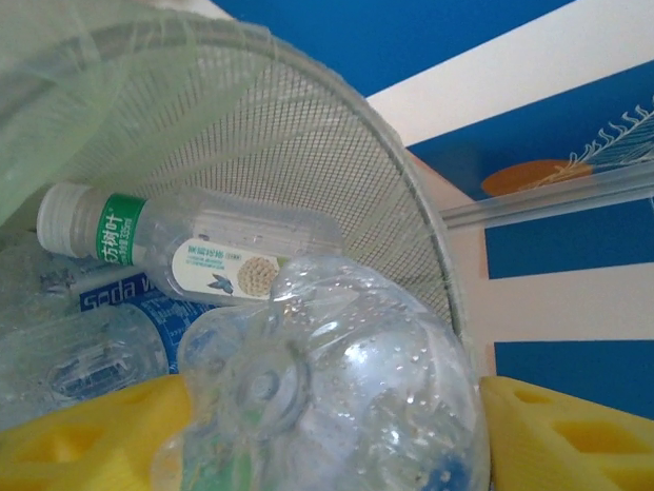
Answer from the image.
Is pixel <318, 141> farther from the camera than pixel <397, 271>? Yes or no?
Answer:
No
Compared with pixel <34, 250>, is pixel <616, 191> farther from the camera? Yes or no?
Answer:
Yes
distance from camera to pixel <523, 364>?
Answer:
The range from the camera to pixel <523, 364> is 68.5 centimetres.
What's the z-distance of pixel <558, 226> from the camera?
Answer:
The distance from the camera to pixel <558, 226> is 69.5 centimetres.
